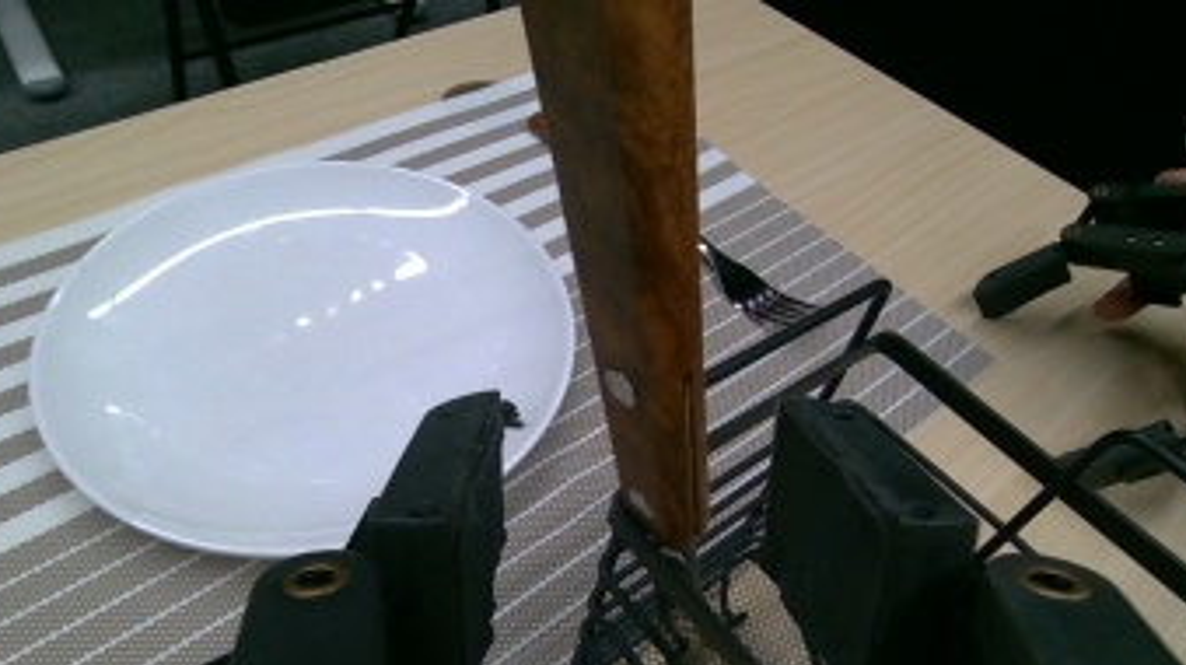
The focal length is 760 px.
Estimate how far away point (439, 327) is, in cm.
31.4
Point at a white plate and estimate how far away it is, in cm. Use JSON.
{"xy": [323, 295], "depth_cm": 31.8}
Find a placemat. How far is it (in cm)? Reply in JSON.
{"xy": [1, 586], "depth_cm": 23.8}
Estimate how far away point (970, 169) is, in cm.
43.3
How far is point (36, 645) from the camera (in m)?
0.23
